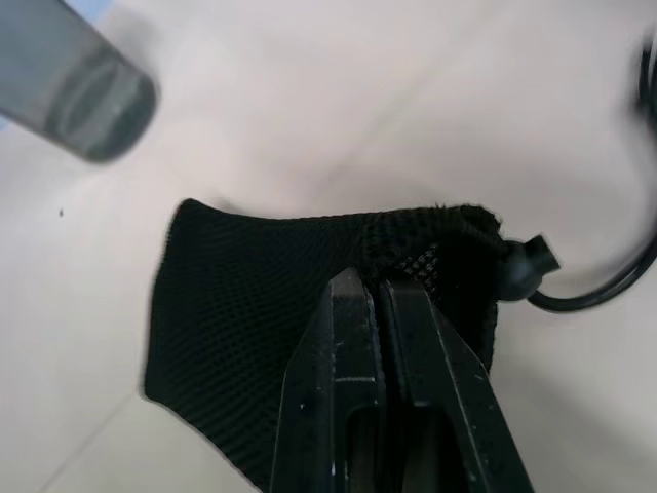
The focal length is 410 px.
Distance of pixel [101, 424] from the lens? 20.6 cm.
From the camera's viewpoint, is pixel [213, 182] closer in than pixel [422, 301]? No.
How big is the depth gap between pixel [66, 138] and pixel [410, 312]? 22.0 cm.
